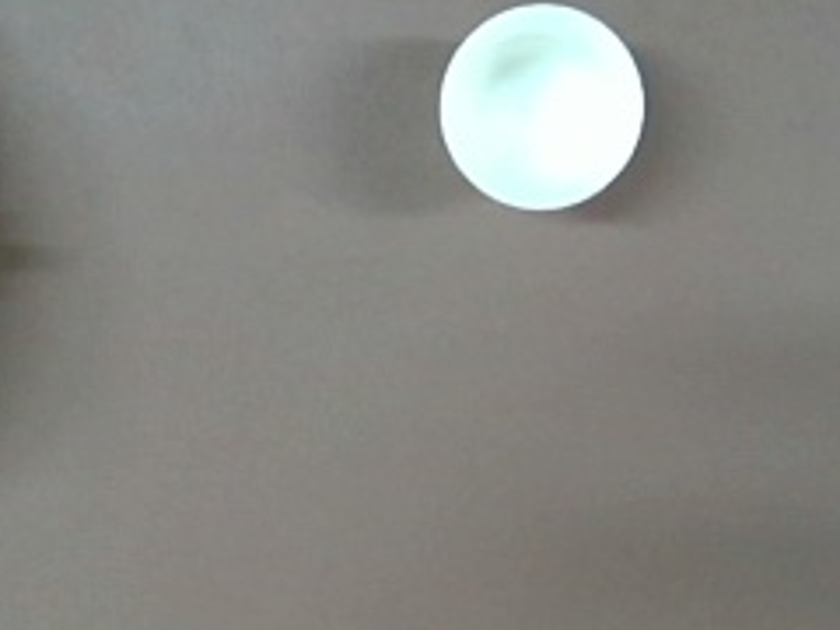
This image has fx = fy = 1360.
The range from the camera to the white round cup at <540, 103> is 55 centimetres.
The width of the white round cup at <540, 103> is 8 centimetres.
